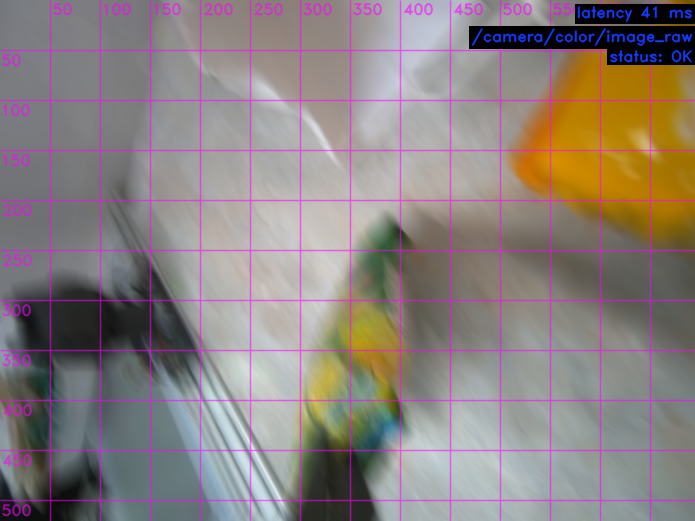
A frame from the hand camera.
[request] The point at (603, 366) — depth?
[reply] 15.1cm
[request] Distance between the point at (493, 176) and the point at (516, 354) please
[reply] 10.0cm
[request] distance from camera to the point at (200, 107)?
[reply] 39.1cm
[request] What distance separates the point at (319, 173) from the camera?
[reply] 26.6cm
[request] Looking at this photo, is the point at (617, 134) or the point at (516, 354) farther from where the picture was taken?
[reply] The point at (516, 354)
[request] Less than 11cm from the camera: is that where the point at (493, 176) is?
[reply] No
